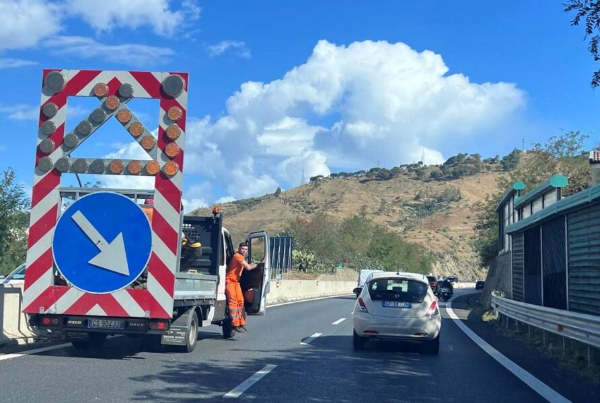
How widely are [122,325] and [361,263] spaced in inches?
2697

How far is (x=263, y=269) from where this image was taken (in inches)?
542

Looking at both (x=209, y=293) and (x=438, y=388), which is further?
(x=209, y=293)

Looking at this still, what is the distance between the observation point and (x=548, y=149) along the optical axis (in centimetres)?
4934

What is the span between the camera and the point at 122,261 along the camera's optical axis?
370 inches

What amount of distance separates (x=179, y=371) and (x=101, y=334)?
5.42ft

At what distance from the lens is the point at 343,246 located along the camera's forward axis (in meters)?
77.4

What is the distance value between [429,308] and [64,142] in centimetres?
680

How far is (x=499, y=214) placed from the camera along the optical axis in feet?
132

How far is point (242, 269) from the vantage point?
13256mm

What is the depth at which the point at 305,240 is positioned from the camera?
71.1 metres

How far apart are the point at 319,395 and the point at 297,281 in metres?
31.6

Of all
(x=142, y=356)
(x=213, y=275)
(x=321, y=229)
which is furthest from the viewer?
(x=321, y=229)

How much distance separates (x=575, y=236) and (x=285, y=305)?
16.5 m

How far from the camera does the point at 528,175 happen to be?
49193mm

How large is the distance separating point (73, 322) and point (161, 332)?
3.99 feet

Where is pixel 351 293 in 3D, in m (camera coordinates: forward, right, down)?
(57.13, 4.37, 7.85)

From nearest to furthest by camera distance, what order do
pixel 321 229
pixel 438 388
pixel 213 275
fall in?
pixel 438 388
pixel 213 275
pixel 321 229

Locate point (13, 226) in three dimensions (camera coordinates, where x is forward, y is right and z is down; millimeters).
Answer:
(29543, -12656, 1084)

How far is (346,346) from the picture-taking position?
1279 centimetres

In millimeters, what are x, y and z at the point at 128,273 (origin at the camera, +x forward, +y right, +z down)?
(9338, -2384, 1007)

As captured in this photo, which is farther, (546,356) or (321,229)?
(321,229)

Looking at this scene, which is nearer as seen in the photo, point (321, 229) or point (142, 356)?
point (142, 356)
